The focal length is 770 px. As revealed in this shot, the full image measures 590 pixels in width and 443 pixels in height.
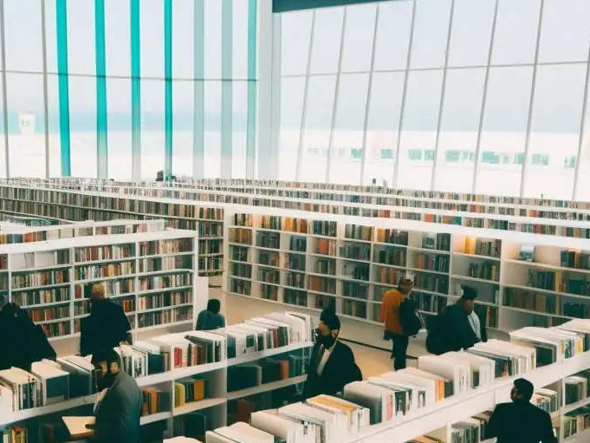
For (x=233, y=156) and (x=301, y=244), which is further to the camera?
(x=233, y=156)

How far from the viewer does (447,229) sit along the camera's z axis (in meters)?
10.8

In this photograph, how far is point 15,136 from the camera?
21345mm

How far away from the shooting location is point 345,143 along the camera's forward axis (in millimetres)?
23544

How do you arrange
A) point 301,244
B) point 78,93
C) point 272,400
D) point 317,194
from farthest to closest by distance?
point 78,93
point 317,194
point 301,244
point 272,400

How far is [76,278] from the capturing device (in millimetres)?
10158

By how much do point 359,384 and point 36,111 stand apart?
18.6m

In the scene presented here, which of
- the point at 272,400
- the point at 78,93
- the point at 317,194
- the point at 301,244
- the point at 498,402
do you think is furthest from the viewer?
the point at 78,93

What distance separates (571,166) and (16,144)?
48.3ft

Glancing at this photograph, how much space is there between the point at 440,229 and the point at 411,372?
5.28 metres

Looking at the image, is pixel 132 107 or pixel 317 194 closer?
pixel 317 194

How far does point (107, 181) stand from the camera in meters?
21.2

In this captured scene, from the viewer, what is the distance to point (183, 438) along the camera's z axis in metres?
4.51

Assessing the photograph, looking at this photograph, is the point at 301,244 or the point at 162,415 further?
the point at 301,244

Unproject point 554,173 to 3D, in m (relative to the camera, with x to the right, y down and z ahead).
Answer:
(6.40, -1.17, 19.39)

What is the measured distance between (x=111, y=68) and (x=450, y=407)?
19.7m

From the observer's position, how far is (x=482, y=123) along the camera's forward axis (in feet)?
66.8

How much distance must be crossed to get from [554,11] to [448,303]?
11.3 m

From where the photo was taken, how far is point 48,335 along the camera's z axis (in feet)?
32.8

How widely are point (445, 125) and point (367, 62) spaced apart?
3216mm

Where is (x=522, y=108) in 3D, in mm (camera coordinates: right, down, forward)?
(5698, -2812, 19666)

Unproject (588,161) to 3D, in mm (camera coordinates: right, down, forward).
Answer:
(7020, -1421, 18808)

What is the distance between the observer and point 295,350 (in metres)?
7.33
